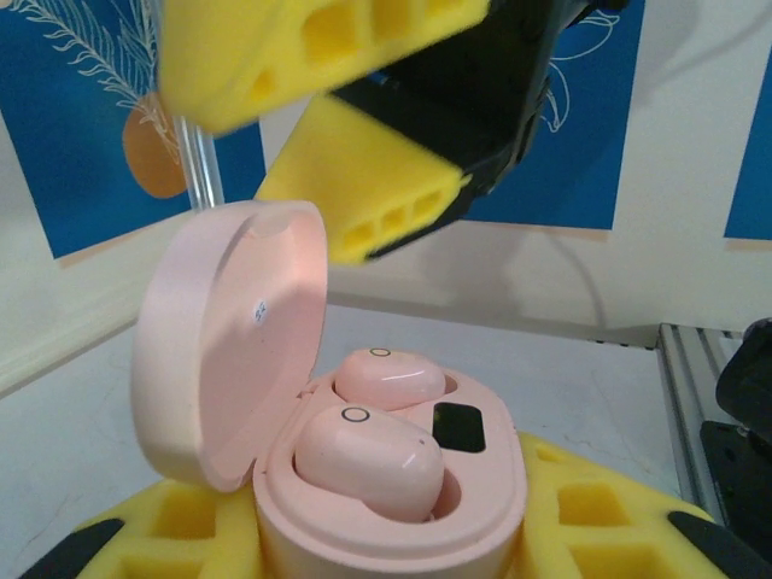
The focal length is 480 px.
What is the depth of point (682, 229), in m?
0.58
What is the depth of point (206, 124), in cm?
8.4
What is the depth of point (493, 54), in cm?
12.6
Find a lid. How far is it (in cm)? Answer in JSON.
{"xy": [269, 274], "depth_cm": 8.2}
